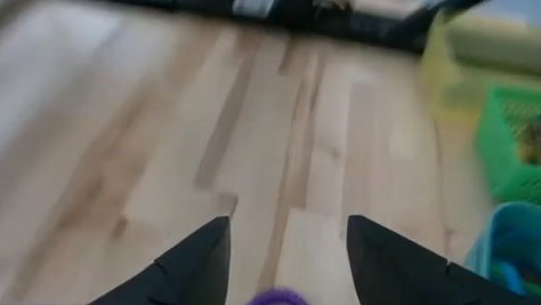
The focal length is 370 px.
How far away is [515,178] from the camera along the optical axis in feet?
1.020

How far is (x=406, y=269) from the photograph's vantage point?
0.074 m

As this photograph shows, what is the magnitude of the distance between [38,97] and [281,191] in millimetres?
265

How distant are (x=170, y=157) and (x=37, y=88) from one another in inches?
6.81

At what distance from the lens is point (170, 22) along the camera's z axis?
0.484 meters

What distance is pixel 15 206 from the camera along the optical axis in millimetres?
282

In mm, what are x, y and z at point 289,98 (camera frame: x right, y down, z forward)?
(20, -58, 405)

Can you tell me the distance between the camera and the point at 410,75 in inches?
18.05

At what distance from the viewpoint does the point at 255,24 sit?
0.499 m

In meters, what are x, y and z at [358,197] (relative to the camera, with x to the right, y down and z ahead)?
(0.077, 0.039, 0.325)

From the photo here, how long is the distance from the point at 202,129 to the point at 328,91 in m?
0.151

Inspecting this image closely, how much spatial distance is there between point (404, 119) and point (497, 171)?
10.3 cm

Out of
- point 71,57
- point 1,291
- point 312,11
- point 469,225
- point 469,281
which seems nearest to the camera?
point 469,281

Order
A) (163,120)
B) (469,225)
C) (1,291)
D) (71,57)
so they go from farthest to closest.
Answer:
(71,57), (163,120), (469,225), (1,291)

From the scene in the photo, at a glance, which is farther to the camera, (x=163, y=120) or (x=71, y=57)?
(x=71, y=57)

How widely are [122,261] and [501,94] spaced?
0.372 m

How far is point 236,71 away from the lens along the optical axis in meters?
0.429

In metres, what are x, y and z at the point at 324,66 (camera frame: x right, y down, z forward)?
(0.065, -0.103, 0.452)

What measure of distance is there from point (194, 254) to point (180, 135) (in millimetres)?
287

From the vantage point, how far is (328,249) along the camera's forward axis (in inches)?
11.32

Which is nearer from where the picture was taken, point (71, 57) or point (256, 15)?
point (71, 57)

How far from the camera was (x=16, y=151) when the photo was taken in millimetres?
319

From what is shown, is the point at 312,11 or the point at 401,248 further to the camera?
the point at 312,11
